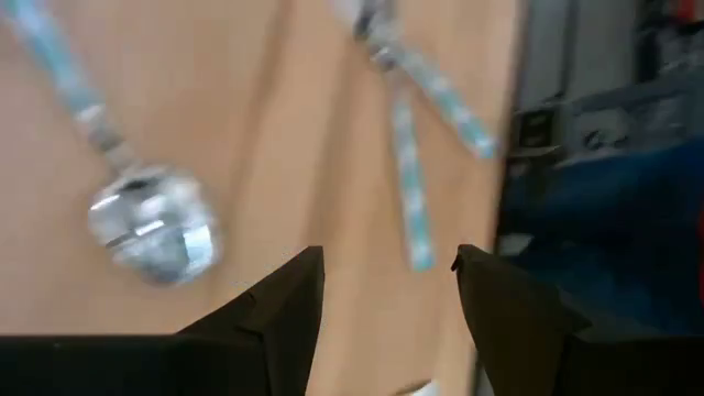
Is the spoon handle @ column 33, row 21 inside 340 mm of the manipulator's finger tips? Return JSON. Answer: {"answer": true}
